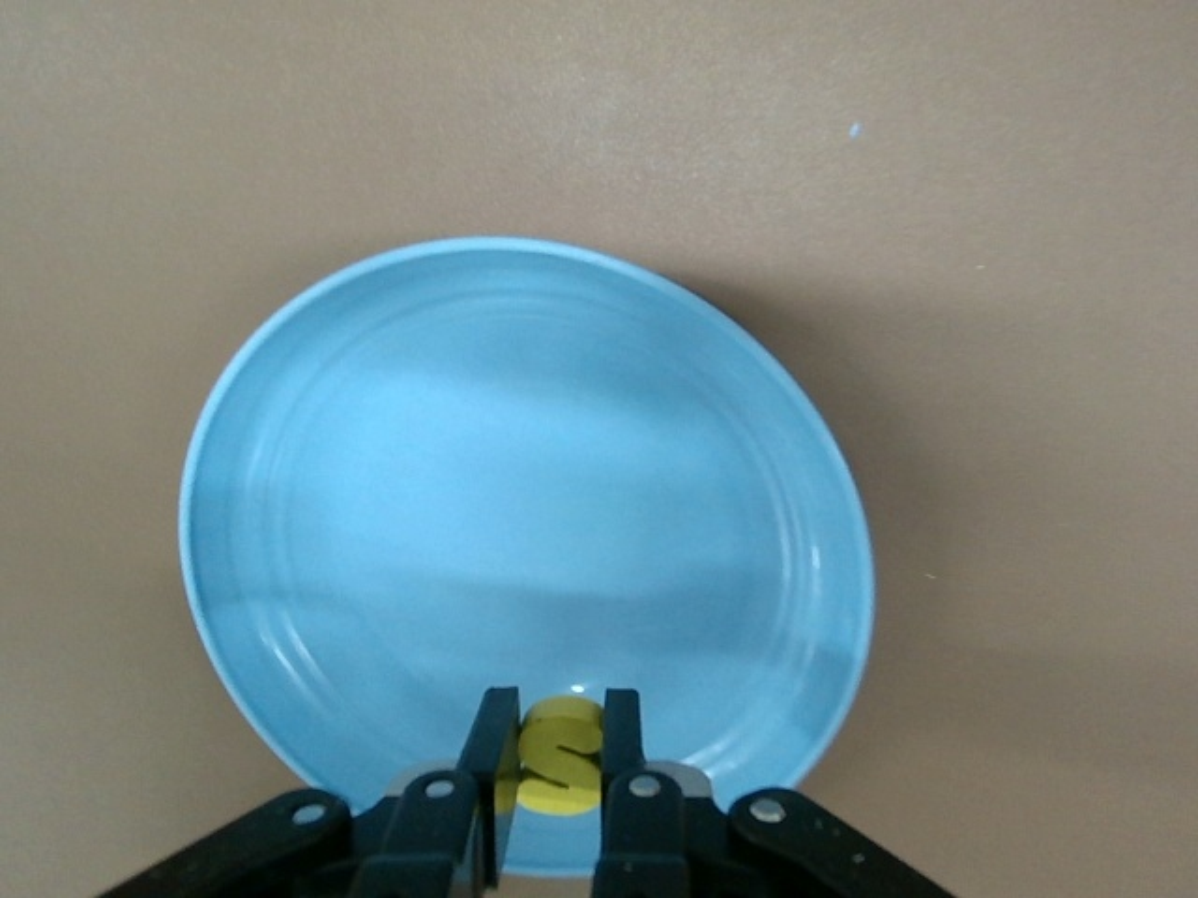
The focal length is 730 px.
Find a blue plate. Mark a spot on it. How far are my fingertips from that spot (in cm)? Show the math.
Where the fingertips would meet: at (559, 731), depth ≈ 16.4 cm
Blue plate: at (496, 459), depth ≈ 21.3 cm
Ahead = object depth − fingertip depth = 21.3 − 16.4 = 4.9 cm
Right of the fingertips ≈ -2.1 cm
Down from the fingertips ≈ -6.2 cm
Straight-line distance = √(ahead² + right² + down²) = √(4.9² + (-2.1)² + (-6.2)²) = 8.2 cm
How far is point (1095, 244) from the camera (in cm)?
18.5
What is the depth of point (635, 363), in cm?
19.6
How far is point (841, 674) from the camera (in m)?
0.200
